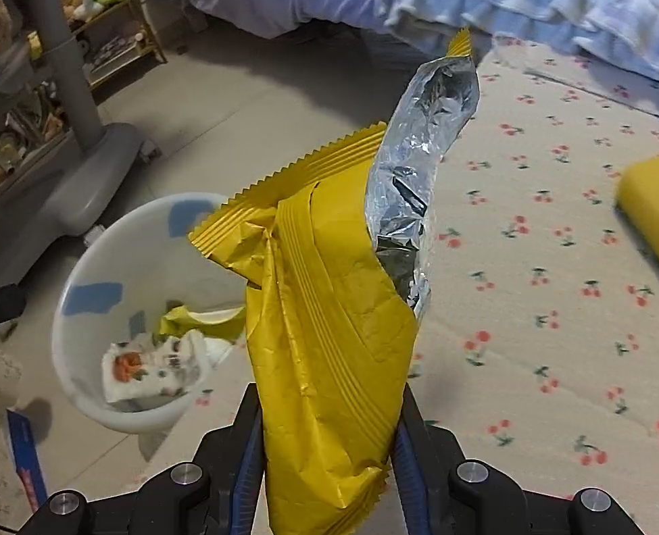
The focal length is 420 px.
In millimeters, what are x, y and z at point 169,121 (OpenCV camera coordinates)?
(-453, -420, 1074)

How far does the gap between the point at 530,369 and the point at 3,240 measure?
1.09 meters

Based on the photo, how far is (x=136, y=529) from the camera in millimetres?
56

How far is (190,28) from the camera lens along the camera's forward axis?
154.0cm

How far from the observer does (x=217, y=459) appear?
0.08m

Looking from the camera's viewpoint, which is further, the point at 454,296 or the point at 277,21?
the point at 277,21

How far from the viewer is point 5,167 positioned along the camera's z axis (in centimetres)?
120.3

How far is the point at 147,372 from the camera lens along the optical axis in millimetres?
288

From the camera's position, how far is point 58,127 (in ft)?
4.17

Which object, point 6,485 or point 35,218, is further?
point 35,218

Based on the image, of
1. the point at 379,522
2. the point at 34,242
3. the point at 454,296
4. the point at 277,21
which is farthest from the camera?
the point at 277,21

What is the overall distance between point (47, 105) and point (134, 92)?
0.36 metres

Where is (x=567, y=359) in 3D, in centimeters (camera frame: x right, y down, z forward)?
(11.4, 4.3, 17.2)

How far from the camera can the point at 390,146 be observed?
0.331 ft

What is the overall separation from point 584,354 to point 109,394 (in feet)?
0.99

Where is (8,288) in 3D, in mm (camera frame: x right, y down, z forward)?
(-174, 9, 177)

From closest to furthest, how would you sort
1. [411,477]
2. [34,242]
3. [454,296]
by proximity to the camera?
[411,477] → [454,296] → [34,242]

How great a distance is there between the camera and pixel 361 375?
94 millimetres

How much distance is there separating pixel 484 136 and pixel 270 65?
3.313 ft

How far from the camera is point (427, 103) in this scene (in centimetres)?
10.4

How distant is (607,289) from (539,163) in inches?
3.91

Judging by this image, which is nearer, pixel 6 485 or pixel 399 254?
pixel 399 254

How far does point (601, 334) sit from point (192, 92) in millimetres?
1253
